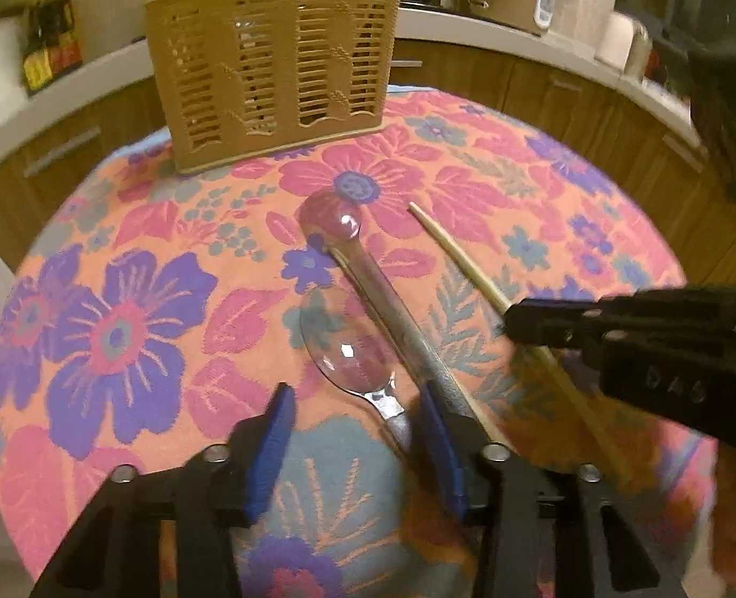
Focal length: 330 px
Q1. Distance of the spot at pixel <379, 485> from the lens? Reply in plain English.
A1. Around 10.8 centimetres.

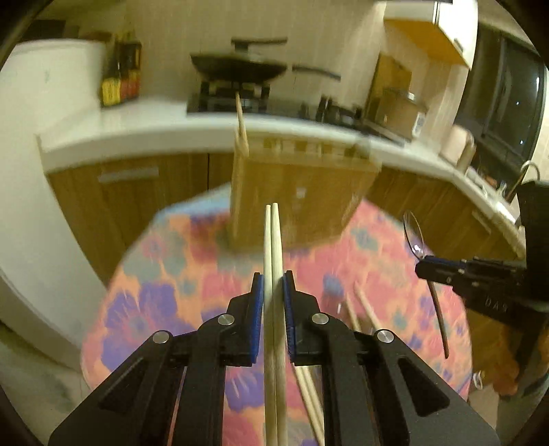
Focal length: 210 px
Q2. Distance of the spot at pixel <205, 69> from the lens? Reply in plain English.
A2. Around 44.9 centimetres.

